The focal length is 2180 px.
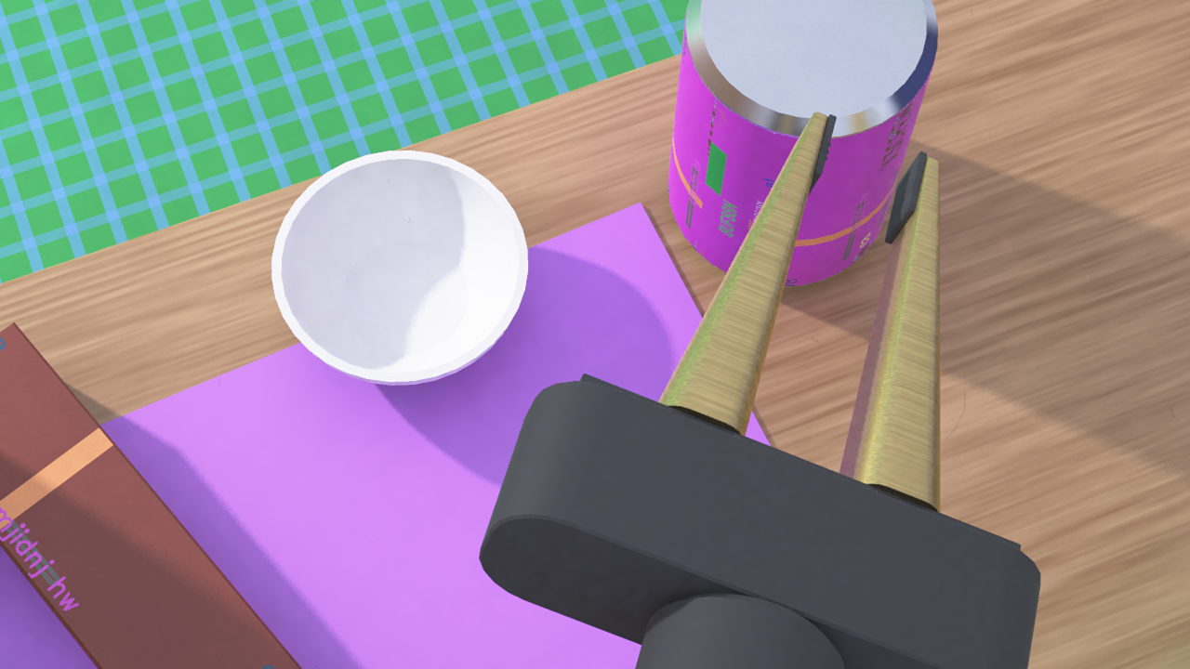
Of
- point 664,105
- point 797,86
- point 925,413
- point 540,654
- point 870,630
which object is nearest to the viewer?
point 870,630

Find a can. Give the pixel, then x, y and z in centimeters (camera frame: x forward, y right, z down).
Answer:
(769, 102), at (62.2, 5.0, -6.6)

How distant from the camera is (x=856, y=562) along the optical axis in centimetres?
47.7

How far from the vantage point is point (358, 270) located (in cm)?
71.3

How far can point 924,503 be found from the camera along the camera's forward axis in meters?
0.499

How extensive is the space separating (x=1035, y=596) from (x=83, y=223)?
1249 millimetres

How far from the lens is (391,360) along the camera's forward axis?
2.292ft

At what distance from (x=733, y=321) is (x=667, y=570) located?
73 millimetres

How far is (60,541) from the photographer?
0.642 metres

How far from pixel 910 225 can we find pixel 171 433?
0.264 meters

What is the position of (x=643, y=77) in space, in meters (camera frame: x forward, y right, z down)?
(0.751, 0.017, -0.089)

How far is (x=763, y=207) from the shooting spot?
540 mm

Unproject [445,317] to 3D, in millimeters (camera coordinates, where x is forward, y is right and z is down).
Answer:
(707, -48, -6)

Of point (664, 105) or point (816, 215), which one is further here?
point (664, 105)

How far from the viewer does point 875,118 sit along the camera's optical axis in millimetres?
624

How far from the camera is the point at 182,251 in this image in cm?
72.1

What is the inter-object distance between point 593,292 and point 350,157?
97.2 cm

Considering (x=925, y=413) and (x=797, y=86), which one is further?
(x=797, y=86)
